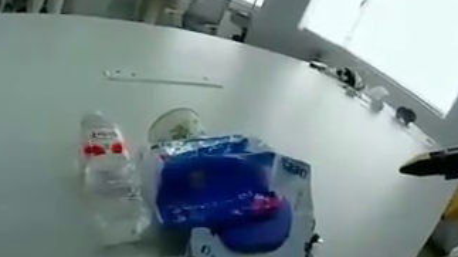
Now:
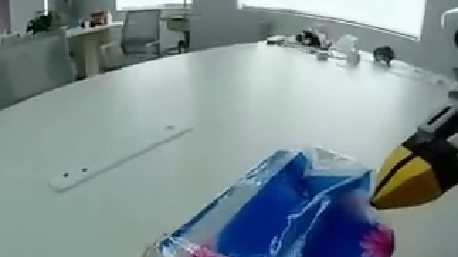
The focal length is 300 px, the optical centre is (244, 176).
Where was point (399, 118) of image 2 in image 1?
[388, 155]
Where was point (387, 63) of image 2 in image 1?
[406, 123]
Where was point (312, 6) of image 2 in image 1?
[363, 52]
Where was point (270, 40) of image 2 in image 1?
[313, 63]
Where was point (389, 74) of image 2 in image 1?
[403, 132]
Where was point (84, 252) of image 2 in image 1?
[116, 114]
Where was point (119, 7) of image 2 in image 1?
out of view
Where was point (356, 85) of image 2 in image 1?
[369, 126]
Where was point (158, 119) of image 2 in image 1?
[198, 71]
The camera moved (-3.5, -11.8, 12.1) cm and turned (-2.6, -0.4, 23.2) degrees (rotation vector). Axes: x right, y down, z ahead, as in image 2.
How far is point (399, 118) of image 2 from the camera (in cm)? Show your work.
In image 1: (388, 155)
Lens distortion: too large to triangulate
Depth by eye: about 71.3 cm
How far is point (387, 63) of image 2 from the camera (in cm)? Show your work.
In image 1: (406, 123)
Lens distortion: too large to triangulate
Depth by eye: about 144.3 cm
